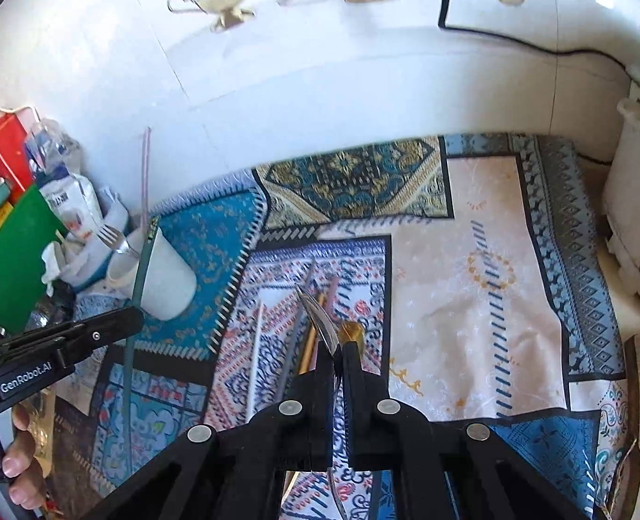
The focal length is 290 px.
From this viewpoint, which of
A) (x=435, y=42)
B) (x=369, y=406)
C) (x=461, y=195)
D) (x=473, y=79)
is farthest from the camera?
(x=461, y=195)

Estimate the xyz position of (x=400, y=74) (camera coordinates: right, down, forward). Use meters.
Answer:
(0.083, -0.199, 0.252)

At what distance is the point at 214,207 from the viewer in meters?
0.430

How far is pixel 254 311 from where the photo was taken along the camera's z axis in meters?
0.298

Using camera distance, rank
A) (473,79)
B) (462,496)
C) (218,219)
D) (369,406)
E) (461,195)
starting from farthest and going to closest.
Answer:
(218,219), (461,195), (473,79), (369,406), (462,496)

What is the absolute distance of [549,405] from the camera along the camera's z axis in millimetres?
148

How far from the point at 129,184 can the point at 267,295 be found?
364 mm

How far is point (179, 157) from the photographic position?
37.8cm

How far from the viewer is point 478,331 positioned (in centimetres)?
21.6

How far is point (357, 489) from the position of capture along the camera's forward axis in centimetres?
16.5

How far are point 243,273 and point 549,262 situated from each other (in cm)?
35.0

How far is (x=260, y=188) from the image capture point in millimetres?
388

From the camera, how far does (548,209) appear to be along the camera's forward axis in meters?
0.244

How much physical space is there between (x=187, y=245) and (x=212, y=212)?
6.6 centimetres

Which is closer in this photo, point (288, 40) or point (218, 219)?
point (288, 40)

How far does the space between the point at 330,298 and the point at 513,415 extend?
20.2 cm

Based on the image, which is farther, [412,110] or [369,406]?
[412,110]

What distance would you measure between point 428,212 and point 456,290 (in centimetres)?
11.2

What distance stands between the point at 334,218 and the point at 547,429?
32.0cm

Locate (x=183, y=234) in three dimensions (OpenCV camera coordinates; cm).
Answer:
(-22.6, -4.5, 43.8)

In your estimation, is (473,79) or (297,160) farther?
(297,160)

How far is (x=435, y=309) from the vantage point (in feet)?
0.790

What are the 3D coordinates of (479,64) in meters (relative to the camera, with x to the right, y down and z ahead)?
(0.163, -0.211, 0.216)
